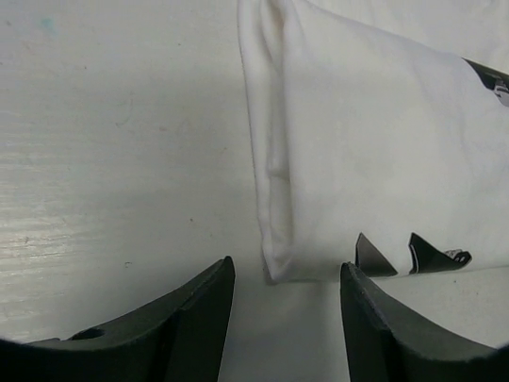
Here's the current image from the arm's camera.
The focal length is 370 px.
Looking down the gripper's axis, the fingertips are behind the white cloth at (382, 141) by 52 millimetres.
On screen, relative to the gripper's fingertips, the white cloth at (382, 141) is higher.
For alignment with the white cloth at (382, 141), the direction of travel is right.
